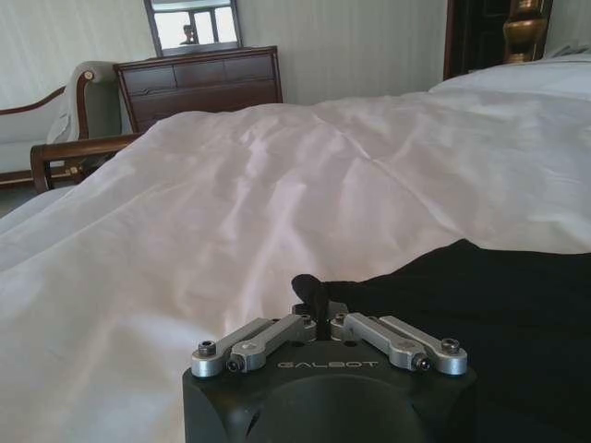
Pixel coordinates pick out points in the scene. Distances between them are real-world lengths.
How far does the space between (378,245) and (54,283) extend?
26.8 centimetres

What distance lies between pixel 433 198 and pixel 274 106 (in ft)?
3.136

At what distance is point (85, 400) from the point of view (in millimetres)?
195

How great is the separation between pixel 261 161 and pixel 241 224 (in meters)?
0.242

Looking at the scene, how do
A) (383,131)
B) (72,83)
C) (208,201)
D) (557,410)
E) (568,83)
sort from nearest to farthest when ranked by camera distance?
(557,410) → (208,201) → (383,131) → (568,83) → (72,83)

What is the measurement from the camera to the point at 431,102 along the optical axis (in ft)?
3.603

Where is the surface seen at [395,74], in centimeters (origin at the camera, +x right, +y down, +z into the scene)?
(90.1, -139.9, 332.0)

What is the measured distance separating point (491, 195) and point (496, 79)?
1029 millimetres

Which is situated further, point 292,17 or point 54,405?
point 292,17

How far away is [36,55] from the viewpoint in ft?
9.284

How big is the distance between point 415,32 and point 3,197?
12.058 ft

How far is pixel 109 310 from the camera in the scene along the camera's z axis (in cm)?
26.7

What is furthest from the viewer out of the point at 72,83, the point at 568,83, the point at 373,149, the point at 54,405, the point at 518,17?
the point at 72,83

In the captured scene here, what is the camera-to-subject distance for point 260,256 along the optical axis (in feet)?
1.089

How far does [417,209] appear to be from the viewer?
376 millimetres

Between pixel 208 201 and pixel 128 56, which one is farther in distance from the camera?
pixel 128 56

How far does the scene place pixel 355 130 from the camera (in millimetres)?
763

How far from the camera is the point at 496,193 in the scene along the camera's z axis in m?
0.404

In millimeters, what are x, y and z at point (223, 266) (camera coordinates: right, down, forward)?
(-67, 36, 332)

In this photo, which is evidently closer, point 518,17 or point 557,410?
point 557,410

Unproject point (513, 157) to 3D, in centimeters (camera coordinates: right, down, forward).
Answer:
(30.0, -9.6, 50.1)

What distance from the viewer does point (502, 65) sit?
4.153ft

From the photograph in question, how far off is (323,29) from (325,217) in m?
3.179
